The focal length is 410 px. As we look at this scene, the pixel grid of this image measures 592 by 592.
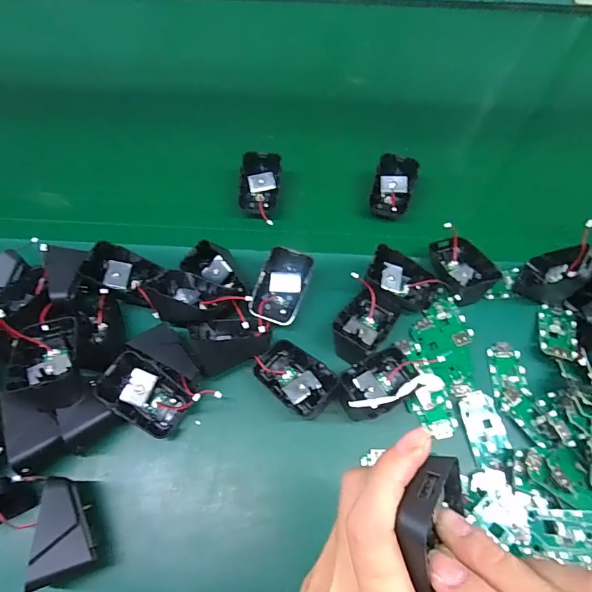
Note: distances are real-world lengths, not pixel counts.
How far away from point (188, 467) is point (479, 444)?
0.241 meters

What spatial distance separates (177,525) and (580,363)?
35.9 cm

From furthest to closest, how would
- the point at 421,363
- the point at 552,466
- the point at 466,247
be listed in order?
the point at 466,247, the point at 421,363, the point at 552,466

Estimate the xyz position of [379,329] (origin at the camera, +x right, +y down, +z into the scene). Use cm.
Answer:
(7.8, 3.1, 38.0)

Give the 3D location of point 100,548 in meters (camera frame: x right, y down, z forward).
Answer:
(-0.147, 0.191, 0.307)

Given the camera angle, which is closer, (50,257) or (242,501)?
(242,501)

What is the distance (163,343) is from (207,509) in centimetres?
13.6

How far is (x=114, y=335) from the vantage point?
375mm

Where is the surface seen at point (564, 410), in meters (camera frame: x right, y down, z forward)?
(0.218, 0.093, 0.331)

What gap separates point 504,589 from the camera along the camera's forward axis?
0.139m

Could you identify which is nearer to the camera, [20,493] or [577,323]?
[20,493]

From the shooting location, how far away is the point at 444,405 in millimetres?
349

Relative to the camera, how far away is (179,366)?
0.333 m

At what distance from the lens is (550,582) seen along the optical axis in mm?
140

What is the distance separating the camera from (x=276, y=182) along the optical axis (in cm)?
45.9

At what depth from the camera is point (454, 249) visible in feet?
1.338

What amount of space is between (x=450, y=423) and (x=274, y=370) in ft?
0.510

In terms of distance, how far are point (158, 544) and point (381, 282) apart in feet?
0.932

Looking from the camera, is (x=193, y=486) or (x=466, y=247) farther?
(x=466, y=247)

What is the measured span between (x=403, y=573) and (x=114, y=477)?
26.9 centimetres

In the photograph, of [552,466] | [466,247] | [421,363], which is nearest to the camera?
[552,466]

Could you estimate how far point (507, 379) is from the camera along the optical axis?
14.40 inches

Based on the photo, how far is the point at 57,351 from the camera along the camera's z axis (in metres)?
0.325
